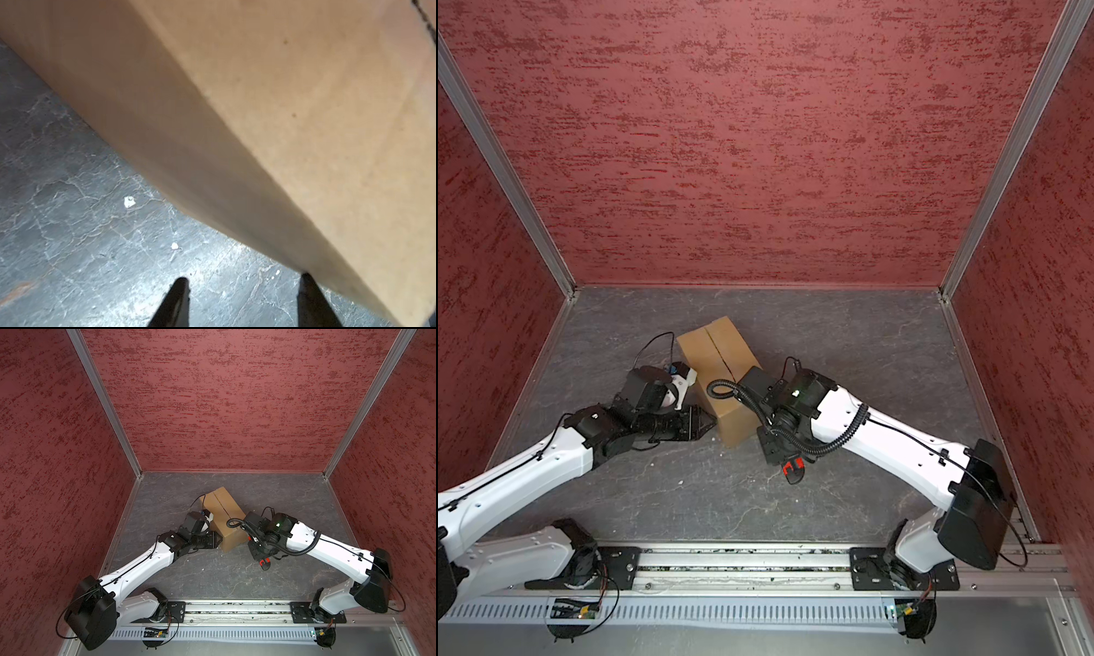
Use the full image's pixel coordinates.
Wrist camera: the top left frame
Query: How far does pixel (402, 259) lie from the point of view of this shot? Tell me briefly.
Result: Maybe 2.9 inches.
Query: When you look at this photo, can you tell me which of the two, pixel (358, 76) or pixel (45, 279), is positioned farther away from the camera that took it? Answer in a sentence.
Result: It would be pixel (45, 279).
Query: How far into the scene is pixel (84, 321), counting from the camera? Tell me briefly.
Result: 7.8 inches, roughly.
